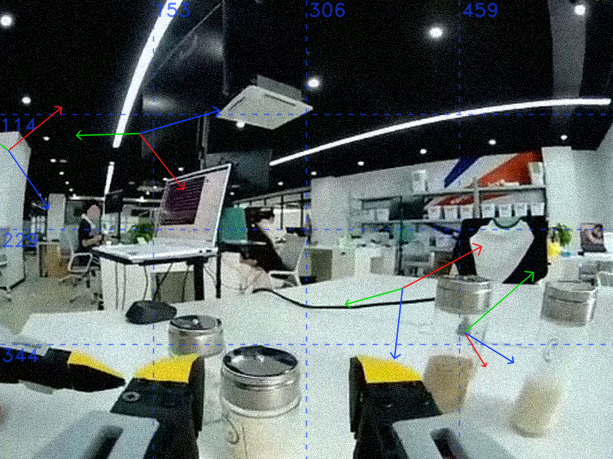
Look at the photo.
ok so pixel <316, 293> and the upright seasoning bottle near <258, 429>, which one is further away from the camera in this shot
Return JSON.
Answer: {"result": "pixel <316, 293>"}
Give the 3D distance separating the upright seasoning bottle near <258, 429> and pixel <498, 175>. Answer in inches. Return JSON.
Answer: {"result_in": 212}
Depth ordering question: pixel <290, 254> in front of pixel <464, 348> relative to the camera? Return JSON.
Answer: {"result": false}
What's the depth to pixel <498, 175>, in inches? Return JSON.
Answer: {"result_in": 155}
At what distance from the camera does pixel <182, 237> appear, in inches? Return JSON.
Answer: {"result_in": 29}
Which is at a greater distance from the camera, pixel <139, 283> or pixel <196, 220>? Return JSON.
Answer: {"result": "pixel <139, 283>"}
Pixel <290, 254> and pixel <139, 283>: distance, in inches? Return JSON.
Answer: {"result_in": 55}
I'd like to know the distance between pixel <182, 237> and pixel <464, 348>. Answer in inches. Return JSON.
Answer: {"result_in": 30}
